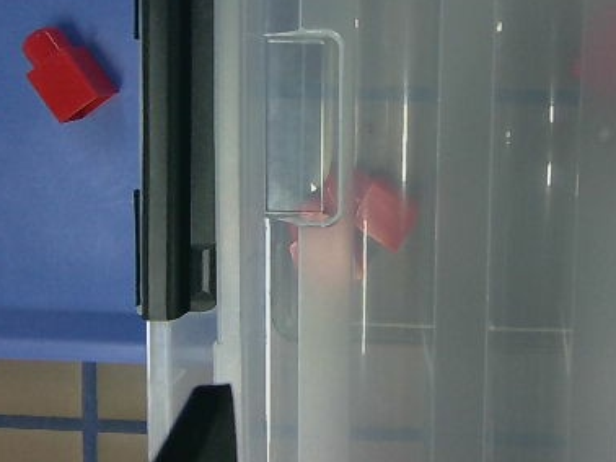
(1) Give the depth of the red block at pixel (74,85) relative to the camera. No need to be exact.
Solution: Approximately 45 cm
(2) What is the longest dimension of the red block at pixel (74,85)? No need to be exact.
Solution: Approximately 6 cm
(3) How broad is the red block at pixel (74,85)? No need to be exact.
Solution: Approximately 4 cm
